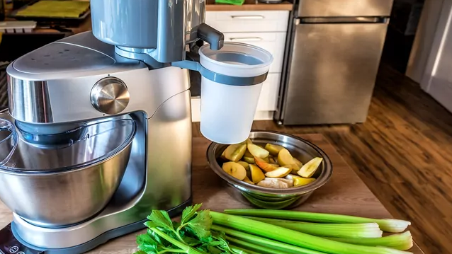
Find the depth of the white pulp container. A rough figure will do. Reply in plain English. Relative to the camera, the white pulp container sits at a depth of 93cm.
what is distance of the spot at pixel (66, 101) to the camera
A rough figure will do. Reply in plain English. The depth of the spot at pixel (66, 101) is 93cm.
What depth does the camera see the spot at pixel (70, 117) at? A rough figure will do. Reply in plain English. The picture puts the spot at pixel (70, 117) at a depth of 94cm.
camera to the spot at pixel (130, 81) distance pls
A rough figure will do. Reply in plain English. From where the picture was taken, the spot at pixel (130, 81) is about 95cm away.
How far away does the spot at pixel (137, 197) sit from the point where this was shot? A rough figure will do. Reply in plain English. The spot at pixel (137, 197) is at a depth of 103cm.
